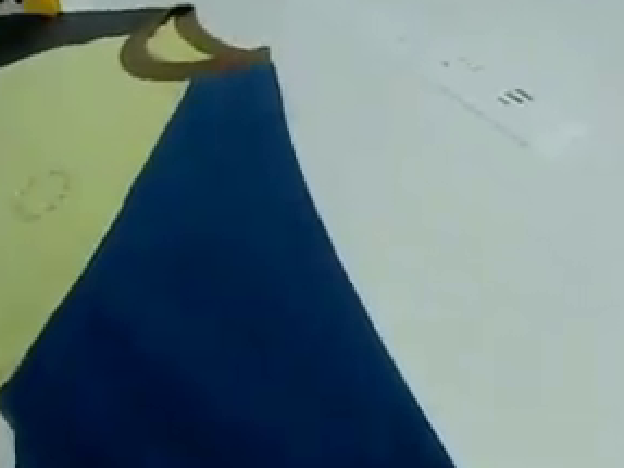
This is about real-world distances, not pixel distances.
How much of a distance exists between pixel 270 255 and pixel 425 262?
56 mm

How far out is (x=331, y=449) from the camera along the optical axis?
0.118 m

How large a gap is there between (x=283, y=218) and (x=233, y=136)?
0.060m

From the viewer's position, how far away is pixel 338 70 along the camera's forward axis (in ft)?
0.848

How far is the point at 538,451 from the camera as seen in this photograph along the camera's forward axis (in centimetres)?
11.4

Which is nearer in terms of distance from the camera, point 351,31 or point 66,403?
point 66,403

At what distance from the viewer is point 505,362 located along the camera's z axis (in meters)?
0.135

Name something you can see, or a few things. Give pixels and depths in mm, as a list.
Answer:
- collar (188, 51): 283 mm
- blue sleeve (229, 349): 140 mm

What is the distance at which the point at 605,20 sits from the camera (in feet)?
1.218

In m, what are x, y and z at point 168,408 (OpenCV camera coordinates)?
(-0.046, 0.049, 0.127)

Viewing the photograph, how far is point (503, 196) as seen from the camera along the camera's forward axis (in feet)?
0.609

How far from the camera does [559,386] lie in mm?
127

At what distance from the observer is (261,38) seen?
294mm

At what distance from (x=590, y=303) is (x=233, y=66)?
228 mm

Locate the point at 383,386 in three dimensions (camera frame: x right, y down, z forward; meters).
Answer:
(0.021, 0.046, 0.132)

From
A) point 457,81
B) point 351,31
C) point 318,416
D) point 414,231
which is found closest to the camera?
point 318,416

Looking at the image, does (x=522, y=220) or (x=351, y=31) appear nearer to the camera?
(x=522, y=220)

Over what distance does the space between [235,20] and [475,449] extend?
1.048ft
